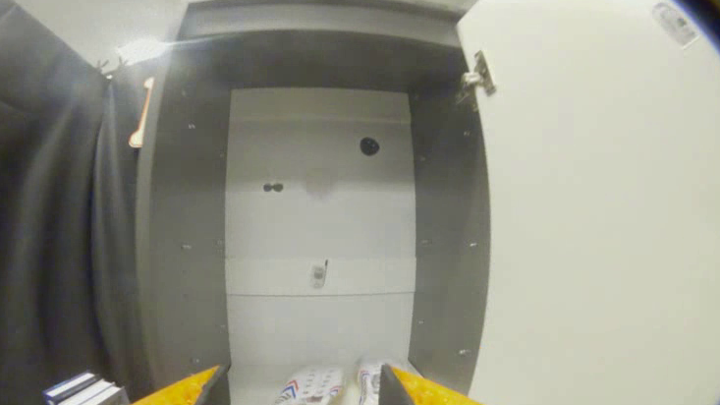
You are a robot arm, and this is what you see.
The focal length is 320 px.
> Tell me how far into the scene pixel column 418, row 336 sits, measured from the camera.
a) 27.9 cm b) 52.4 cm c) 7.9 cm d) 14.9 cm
b)
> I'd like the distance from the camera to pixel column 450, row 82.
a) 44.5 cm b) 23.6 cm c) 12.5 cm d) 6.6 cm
a)
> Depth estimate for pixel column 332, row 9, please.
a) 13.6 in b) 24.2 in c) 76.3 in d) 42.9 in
a)
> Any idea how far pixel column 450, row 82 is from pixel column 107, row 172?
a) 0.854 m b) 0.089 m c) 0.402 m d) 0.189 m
a)
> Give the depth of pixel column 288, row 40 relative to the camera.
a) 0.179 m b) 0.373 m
b)
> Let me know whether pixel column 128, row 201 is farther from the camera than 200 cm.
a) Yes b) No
b)
